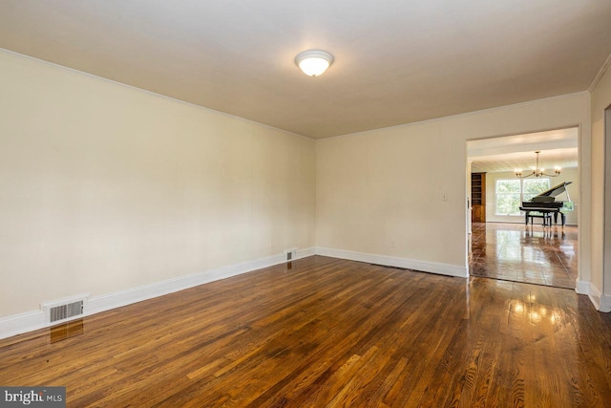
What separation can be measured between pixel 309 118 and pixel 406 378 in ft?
12.4

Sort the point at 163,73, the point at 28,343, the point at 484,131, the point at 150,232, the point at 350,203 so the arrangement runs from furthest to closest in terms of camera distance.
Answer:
the point at 350,203 > the point at 484,131 > the point at 150,232 > the point at 163,73 > the point at 28,343

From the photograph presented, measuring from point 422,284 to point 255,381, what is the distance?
294 cm

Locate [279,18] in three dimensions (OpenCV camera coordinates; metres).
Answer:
(-0.19, -1.35, 2.03)

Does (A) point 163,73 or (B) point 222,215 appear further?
(B) point 222,215

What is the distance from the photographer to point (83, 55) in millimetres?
2559

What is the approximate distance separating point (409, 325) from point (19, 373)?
121 inches

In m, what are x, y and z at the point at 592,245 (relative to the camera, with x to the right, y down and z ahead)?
(3.44, 0.49, 3.33)

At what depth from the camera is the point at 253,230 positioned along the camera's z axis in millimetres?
4773

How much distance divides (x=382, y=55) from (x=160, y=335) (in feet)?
10.6

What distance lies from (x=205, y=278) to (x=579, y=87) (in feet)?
17.5

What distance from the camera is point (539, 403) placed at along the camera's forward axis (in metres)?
1.64

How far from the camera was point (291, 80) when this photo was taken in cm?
309

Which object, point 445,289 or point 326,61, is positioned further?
point 445,289

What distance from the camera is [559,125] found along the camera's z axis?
3588 millimetres

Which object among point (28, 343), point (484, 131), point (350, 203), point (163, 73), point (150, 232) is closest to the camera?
point (28, 343)

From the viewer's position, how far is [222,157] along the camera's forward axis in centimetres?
427

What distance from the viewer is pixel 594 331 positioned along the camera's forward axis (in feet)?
8.30

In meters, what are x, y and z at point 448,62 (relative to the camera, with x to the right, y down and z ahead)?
(1.37, -1.36, 2.67)

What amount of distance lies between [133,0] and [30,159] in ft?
6.14

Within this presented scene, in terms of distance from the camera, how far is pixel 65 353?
219 centimetres

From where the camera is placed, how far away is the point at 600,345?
7.49 feet

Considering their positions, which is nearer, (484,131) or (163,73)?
(163,73)
